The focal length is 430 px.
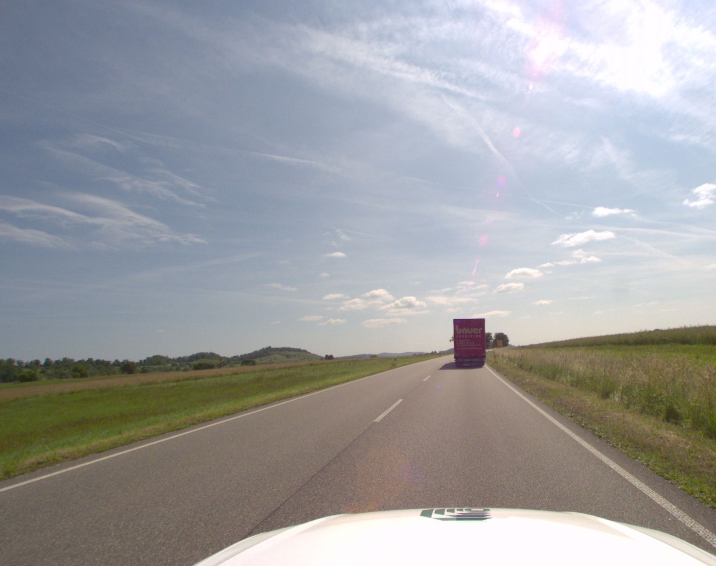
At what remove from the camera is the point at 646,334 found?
28.4m

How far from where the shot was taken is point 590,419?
7.64 metres

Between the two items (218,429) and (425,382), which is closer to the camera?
(218,429)

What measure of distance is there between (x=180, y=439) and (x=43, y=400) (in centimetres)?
4803

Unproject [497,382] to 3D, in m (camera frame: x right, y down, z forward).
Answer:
(6.32, 4.38, 18.15)

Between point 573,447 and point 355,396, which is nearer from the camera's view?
point 573,447

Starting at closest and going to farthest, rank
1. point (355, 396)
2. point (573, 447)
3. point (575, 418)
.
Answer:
point (573, 447)
point (575, 418)
point (355, 396)

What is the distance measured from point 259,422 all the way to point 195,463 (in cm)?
384

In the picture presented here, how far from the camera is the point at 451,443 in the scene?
6441 mm

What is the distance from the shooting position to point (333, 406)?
12421 mm

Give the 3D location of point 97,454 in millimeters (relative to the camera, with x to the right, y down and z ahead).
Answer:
(-4328, 2949, 8070)

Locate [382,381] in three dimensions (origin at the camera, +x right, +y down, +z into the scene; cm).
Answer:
(132, 500, 2182)

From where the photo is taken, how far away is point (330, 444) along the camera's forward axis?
23.1ft

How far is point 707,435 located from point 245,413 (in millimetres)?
10936

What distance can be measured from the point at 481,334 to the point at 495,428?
84.1 ft

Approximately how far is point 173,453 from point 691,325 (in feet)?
105

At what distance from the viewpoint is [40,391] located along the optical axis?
170 feet

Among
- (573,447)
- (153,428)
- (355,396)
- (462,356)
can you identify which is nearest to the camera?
(573,447)

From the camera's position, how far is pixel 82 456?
26.2ft

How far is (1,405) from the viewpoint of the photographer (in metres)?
47.9

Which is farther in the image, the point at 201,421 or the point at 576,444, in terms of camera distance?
the point at 201,421

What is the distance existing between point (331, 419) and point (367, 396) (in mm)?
4878

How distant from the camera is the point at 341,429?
27.6ft
